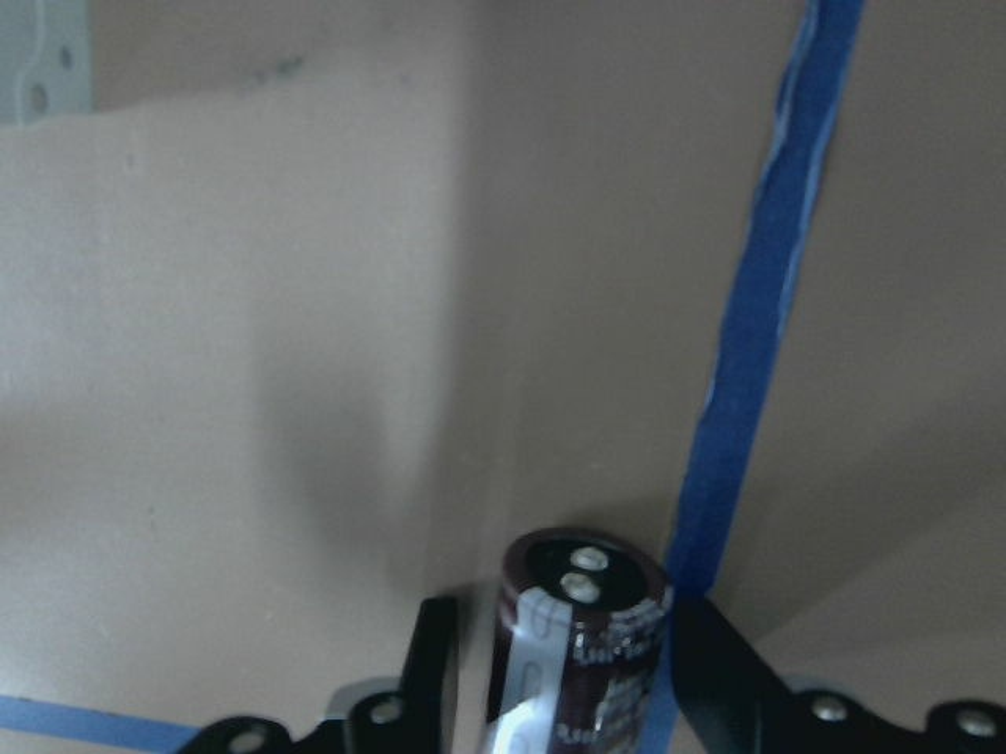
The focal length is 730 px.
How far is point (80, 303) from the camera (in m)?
0.134
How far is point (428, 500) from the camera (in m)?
0.144
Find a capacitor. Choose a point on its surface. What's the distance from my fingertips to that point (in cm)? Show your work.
Where the fingertips would meet: at (563, 640), depth ≈ 16.0 cm
Capacitor: at (585, 600), depth ≈ 12.2 cm
Forward = object depth − fingertip depth = 12.2 − 16.0 = -3.8 cm
Right of the fingertips ≈ 0.1 cm
Down from the fingertips ≈ -2.1 cm
Total distance = √(forward² + right² + down²) = √((-3.8)² + 0.1² + (-2.1)²) = 4.3 cm
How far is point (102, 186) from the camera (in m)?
0.127
